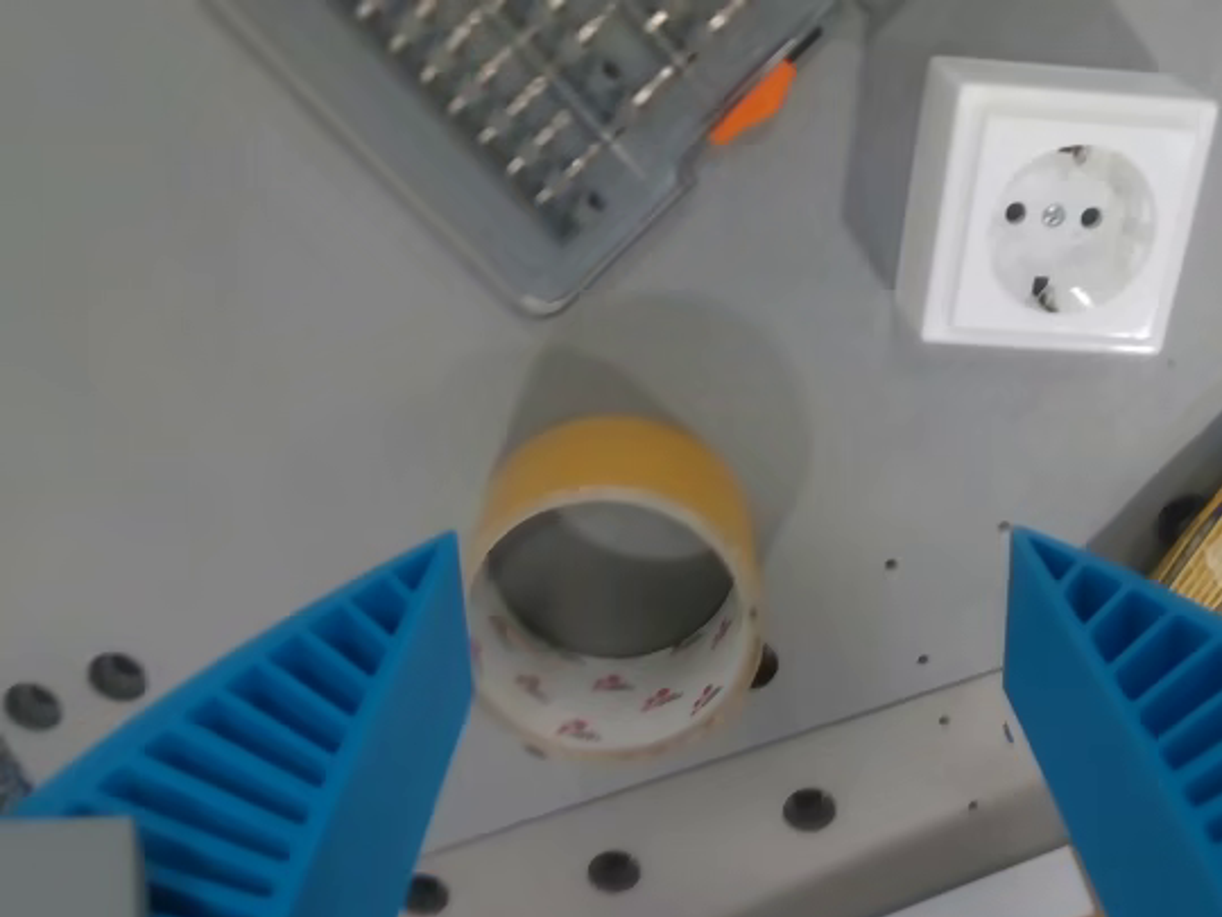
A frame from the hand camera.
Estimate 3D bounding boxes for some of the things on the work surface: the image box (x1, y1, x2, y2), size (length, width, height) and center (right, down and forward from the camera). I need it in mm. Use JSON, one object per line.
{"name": "white power socket", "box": [896, 57, 1217, 353], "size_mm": [63, 62, 51], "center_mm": [108, -66, 346]}
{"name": "yellow tape roll", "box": [466, 417, 763, 759], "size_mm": [87, 82, 51], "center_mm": [1, 35, 392]}

